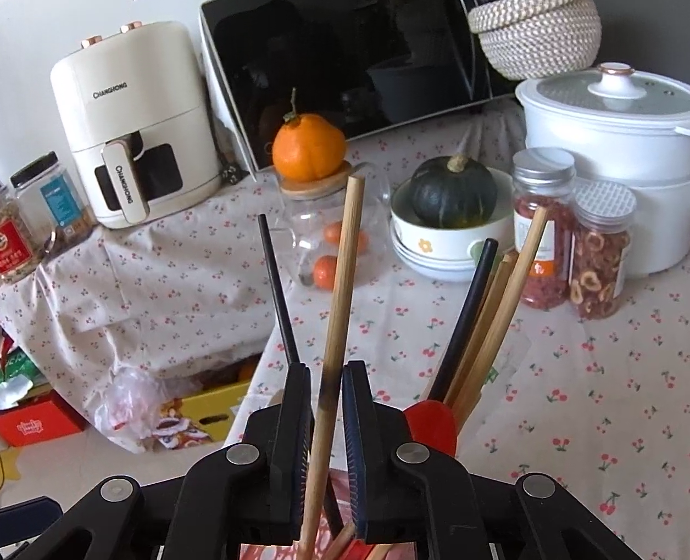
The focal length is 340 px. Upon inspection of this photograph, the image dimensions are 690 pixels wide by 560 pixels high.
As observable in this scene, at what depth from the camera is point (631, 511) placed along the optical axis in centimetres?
19.4

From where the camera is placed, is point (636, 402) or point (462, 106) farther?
point (462, 106)

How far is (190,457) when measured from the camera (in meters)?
0.684

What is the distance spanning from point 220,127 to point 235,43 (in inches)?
6.92

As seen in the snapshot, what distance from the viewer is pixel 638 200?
29.6 cm

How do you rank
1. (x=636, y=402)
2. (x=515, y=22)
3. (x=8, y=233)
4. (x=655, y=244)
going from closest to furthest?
1. (x=636, y=402)
2. (x=655, y=244)
3. (x=515, y=22)
4. (x=8, y=233)

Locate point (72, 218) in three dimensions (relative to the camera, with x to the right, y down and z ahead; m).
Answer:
(-0.438, -0.096, 0.542)

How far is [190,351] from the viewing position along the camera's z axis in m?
0.617

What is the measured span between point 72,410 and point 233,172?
0.677m

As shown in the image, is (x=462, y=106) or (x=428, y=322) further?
(x=462, y=106)

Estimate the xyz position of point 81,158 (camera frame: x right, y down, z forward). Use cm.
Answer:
(-40.1, -18.2, 50.5)

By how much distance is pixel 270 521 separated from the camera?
6.6 centimetres

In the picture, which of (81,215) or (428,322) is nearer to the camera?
(428,322)

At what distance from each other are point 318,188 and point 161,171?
267mm

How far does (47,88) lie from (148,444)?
0.758 meters

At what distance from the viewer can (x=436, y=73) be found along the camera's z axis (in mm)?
529

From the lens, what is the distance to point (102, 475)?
2.185 ft

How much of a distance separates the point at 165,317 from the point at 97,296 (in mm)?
116

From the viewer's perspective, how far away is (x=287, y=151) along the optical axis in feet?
1.339

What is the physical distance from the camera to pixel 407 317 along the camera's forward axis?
0.414 metres

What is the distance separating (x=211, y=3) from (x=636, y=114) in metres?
0.481

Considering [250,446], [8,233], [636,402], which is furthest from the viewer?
[8,233]

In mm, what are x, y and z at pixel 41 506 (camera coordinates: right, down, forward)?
(-146, 114, 133)
